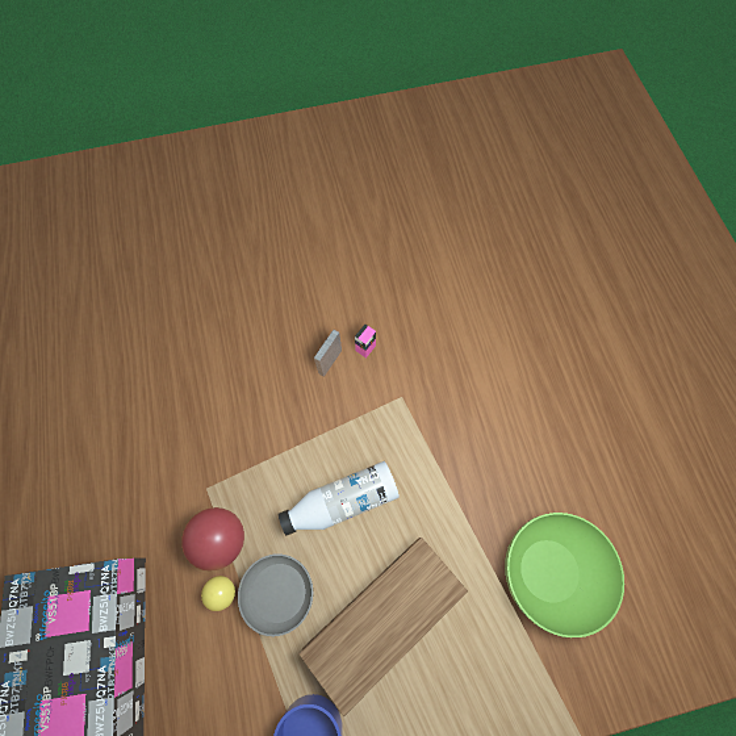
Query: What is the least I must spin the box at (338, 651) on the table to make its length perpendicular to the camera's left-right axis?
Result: Around 50 deg.
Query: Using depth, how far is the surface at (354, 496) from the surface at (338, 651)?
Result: Around 0.172 metres.
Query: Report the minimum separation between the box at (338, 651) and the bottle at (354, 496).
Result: Around 0.055 metres.
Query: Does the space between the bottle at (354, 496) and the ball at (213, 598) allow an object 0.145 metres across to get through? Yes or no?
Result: No.
